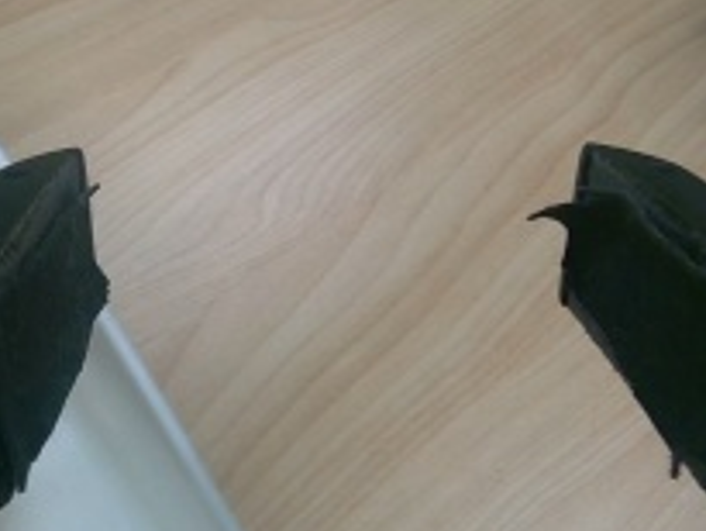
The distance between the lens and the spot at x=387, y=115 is 317 mm.
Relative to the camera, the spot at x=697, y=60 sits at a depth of 368 mm.
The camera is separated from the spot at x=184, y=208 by 279 mm.
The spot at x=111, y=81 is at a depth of 296 mm.
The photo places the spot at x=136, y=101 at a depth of 294 mm.
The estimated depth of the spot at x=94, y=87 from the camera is 294 mm.
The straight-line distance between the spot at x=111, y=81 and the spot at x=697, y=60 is 274 mm.
